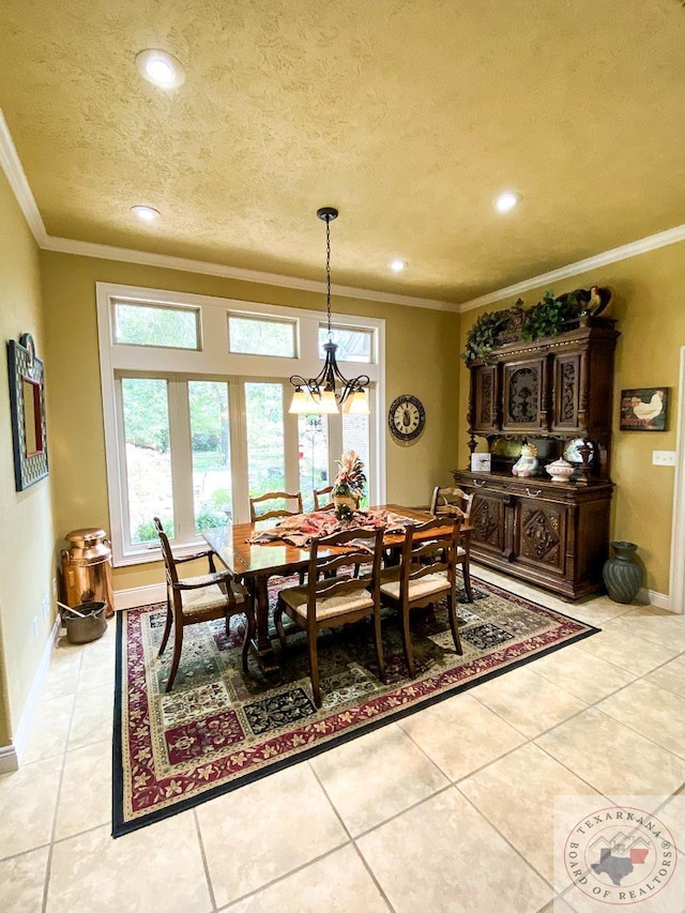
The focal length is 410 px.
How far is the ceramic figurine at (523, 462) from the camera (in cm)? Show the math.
Endpoints: (527, 443), (527, 477)
Real size ≈ 35.3 cm
Apparent size = 477 - 443 = 34 px
Distance from the camera = focal length × real size / apparent size = 410 × 35.3 / 34 = 425.7 cm
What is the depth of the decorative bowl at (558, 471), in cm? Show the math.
Endpoints: (550, 479), (573, 466)
Real size ≈ 23.8 cm
Apparent size = √((573 - 550)² + (479 - 466)²) = 26 px
Distance from the camera = focal length × real size / apparent size = 410 × 23.8 / 26 = 375.3 cm
